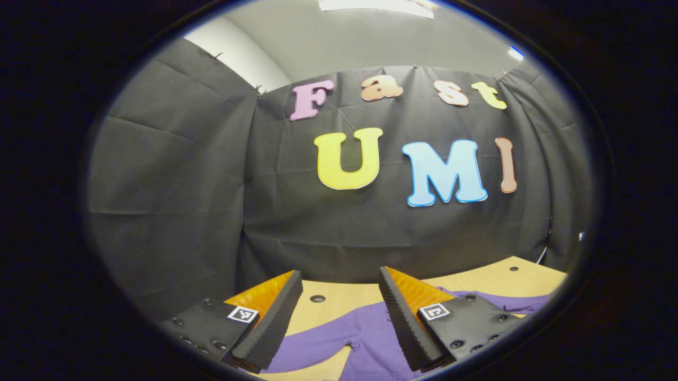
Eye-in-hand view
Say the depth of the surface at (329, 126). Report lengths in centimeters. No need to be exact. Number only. 91
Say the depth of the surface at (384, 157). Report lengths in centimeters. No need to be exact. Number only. 78
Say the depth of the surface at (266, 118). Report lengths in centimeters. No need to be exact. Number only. 109
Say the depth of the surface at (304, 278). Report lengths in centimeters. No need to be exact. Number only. 76
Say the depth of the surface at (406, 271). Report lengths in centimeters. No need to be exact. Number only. 65
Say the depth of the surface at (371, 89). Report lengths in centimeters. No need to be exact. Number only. 92
